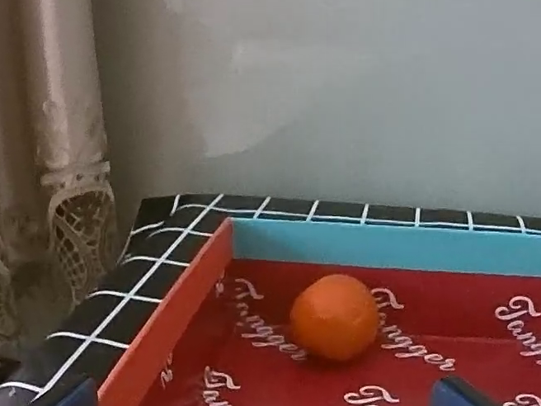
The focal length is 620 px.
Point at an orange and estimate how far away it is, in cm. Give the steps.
Pixel: (332, 318)
Opposite edges: (304, 349), (366, 287)
Apparent span = √((366 - 304)² + (349 - 287)²) = 88 px
Physical span ≈ 3.8 cm
Depth = focal length · physical span / apparent span = 620 · 3.8 / 88 = 26.8 cm
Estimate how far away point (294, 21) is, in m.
0.47
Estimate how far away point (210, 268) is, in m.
0.27
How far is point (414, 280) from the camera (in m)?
0.28
